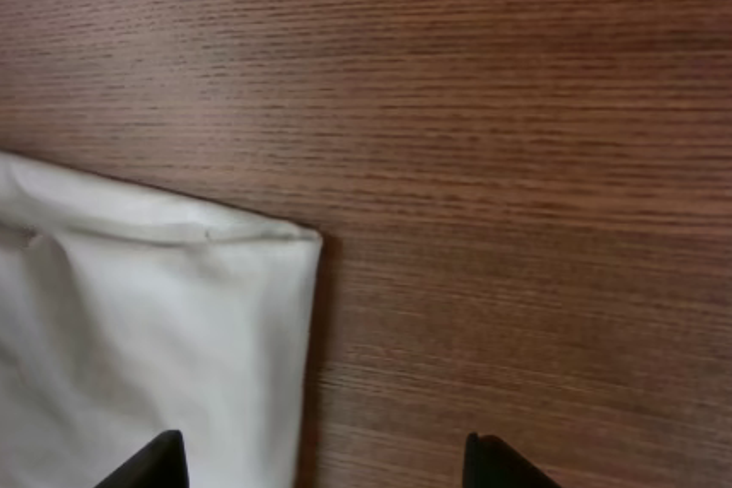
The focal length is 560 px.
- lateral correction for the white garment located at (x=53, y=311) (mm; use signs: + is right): -121
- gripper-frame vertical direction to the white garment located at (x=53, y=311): down
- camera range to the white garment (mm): 233
